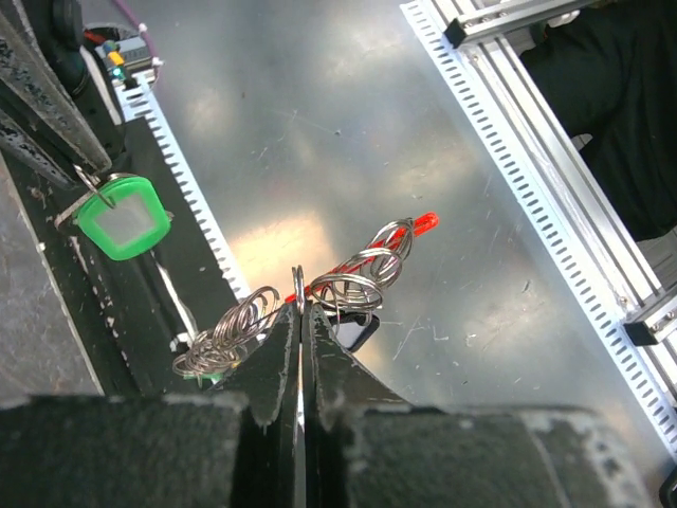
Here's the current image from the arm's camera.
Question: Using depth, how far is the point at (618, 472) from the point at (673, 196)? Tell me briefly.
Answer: My estimate is 94 centimetres.

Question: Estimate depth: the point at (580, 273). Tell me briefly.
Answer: The camera is 56 centimetres from the point at (580, 273).

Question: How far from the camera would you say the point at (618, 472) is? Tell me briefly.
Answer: I'd estimate 3 centimetres.

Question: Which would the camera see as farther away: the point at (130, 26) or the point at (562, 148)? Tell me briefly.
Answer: The point at (562, 148) is the farther one.

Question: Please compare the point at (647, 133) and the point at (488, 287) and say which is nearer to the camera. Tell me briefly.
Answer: It looks like the point at (488, 287) is nearer.

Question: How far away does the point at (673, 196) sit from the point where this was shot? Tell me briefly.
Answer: Close to 80 centimetres.

